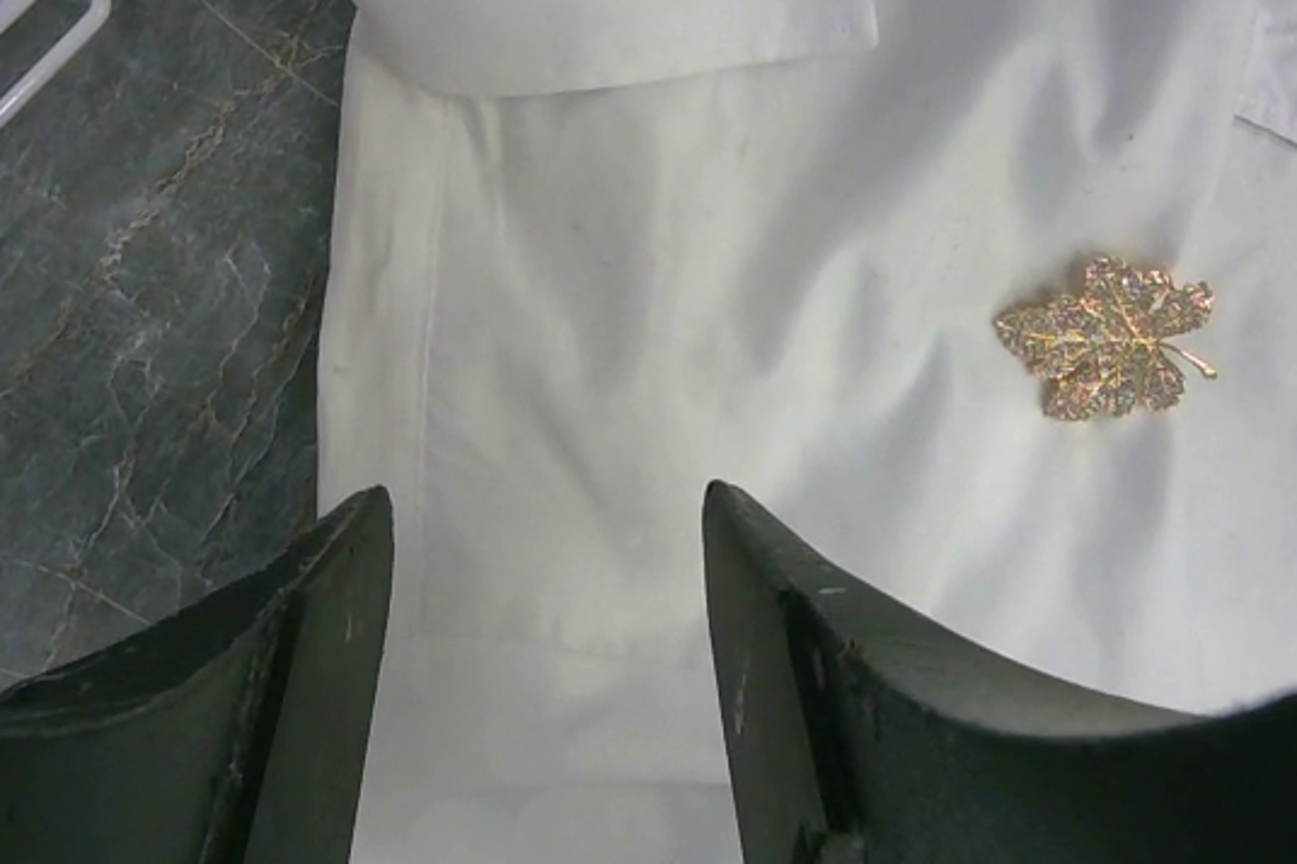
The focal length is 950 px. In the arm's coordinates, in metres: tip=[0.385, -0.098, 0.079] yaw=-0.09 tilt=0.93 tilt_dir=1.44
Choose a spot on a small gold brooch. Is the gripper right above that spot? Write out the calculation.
Small gold brooch: at (1094, 349)
Spot straight below the gripper: (538, 487)
Error right in the image ≈ 0.131 m
Error up in the image ≈ 0.030 m
Image right, in the arm's axes = (cos(yaw), sin(yaw)) = (cos(-0.09), sin(-0.09)) = (0.996, -0.090)
Image up, in the arm's axes = (-sin(yaw), cos(yaw)) = (0.090, 0.996)
Move = error right × image right + error up × image up = 0.131 × (0.996, -0.090) + 0.030 × (0.090, 0.996) = (0.133, 0.018) m
Goal = tip + move = (0.385, -0.098) + (0.133, 0.018) = (0.518, -0.080) m
Distance to move = √(0.133² + 0.018²) = 0.134 m
Lined up (within 0.02 m)? 0.134 ≥ 0.02, so no
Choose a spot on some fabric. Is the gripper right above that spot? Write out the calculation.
Fabric: at (734, 102)
Spot straight below the gripper: (538, 487)
Error right in the image ≈ 0.045 m
Error up in the image ≈ 0.086 m
Image right, in the arm's axes = (cos(yaw), sin(yaw)) = (cos(-0.09), sin(-0.09)) = (0.996, -0.090)
Image up, in the arm's axes = (-sin(yaw), cos(yaw)) = (0.090, 0.996)
Move = error right × image right + error up × image up = 0.045 × (0.996, -0.090) + 0.086 × (0.090, 0.996) = (0.053, 0.082) m
Goal = tip + move = (0.385, -0.098) + (0.053, 0.082) = (0.438, -0.016) m
Distance to move = √(0.053² + 0.082²) = 0.098 m
Lined up (within 0.02 m)? 0.098 ≥ 0.02, so no
